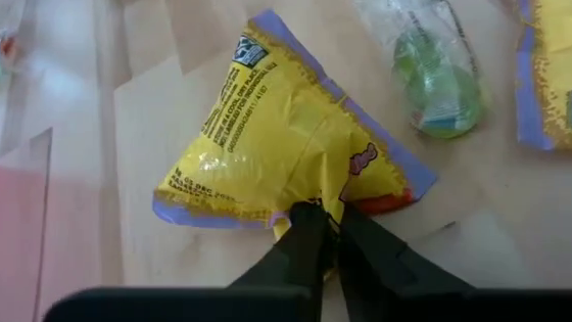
lens-to-spot at column 475, row 216 distance:
8.8cm
the spot at column 88, row 105 distance to camera:
17.9cm
measured depth of the spot at column 31, row 28:
24.5cm
